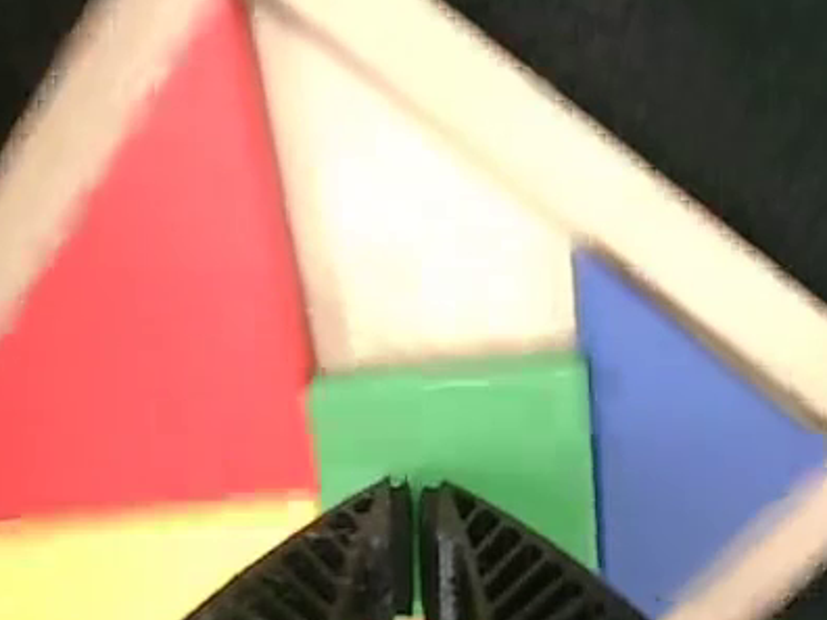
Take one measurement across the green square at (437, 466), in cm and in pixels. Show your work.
Real size ≈ 3.7 cm
Edges: (320, 473), (591, 457)
Size in pixels = √((591 − 320)² + (473 − 457)²) = 271 px
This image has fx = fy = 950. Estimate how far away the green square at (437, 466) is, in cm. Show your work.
Distance from the camera = focal length × real size / size in pixels = 950 × 3.7 / 271 = 13.0 cm
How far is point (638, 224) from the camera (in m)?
0.124
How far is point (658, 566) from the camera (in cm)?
13.9
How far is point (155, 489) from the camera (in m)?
0.135
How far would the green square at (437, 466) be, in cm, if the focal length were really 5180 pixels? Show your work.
Distance from the camera = focal length × real size / size in pixels = 5180 × 3.7 / 271 = 70.7 cm
